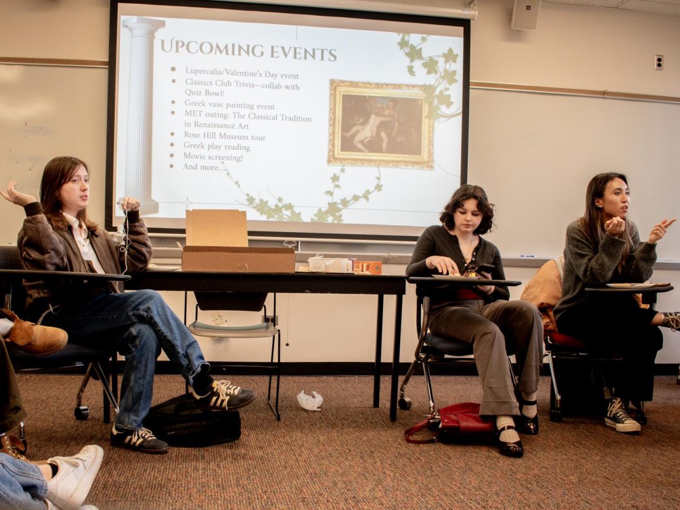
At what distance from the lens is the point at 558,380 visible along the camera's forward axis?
3.14m

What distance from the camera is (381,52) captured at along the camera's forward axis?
418cm

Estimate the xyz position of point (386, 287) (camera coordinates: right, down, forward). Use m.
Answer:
(0.22, 0.16, 2.83)

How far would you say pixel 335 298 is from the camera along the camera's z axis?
4.20 metres

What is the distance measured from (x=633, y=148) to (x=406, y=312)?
2103 mm

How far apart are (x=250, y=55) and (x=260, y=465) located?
2.85 metres

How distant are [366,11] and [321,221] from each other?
1.49m

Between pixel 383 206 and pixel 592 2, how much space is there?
2152 millimetres

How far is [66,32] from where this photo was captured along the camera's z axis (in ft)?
13.0

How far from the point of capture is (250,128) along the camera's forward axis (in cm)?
406

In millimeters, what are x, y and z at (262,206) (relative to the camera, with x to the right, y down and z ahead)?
(-526, -328, 4083)

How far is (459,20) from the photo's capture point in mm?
4219

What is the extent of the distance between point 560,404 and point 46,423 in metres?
2.44

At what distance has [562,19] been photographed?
438 cm

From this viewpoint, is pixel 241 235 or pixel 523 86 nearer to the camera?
pixel 241 235

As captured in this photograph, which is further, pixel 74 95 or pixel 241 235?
pixel 74 95

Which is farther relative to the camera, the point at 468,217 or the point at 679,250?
the point at 679,250

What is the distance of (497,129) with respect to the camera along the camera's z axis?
14.1ft

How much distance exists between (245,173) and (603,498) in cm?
293

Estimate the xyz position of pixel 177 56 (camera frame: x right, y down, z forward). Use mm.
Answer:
(-1086, -1327, 4002)

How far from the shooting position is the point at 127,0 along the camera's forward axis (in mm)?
3986
